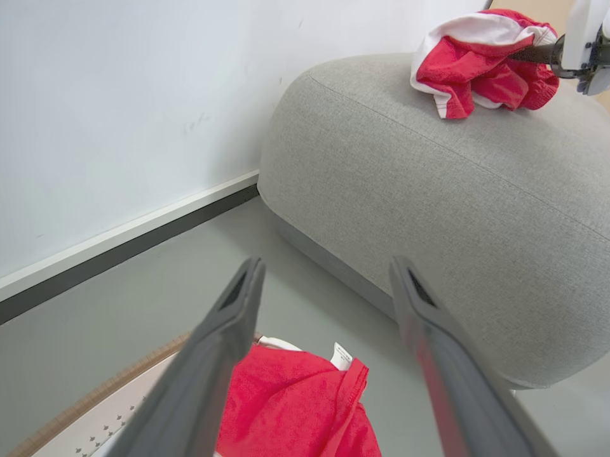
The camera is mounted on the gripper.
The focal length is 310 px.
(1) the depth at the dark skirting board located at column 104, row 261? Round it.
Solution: 50 centimetres
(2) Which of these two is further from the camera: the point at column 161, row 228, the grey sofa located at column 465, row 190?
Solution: the point at column 161, row 228
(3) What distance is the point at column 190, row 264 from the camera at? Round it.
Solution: 56 centimetres
